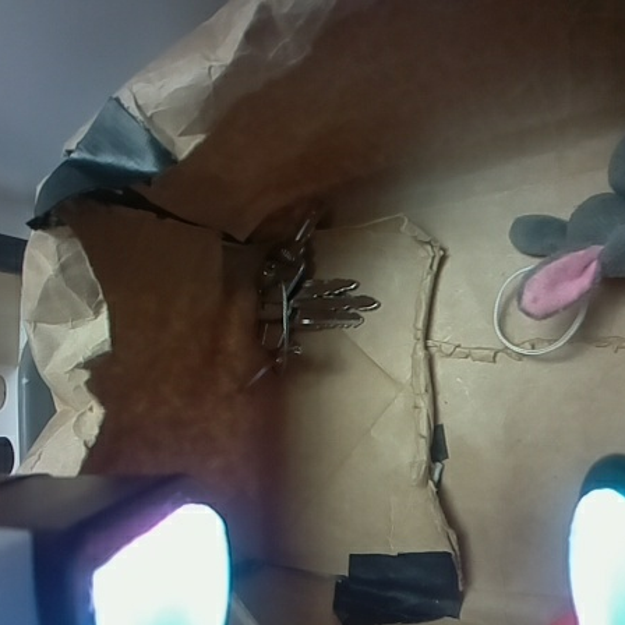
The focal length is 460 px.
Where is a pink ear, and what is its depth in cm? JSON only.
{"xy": [564, 279], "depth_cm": 13.4}
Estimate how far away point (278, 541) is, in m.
0.209
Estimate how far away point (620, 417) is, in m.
0.156
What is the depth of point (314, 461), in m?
0.204
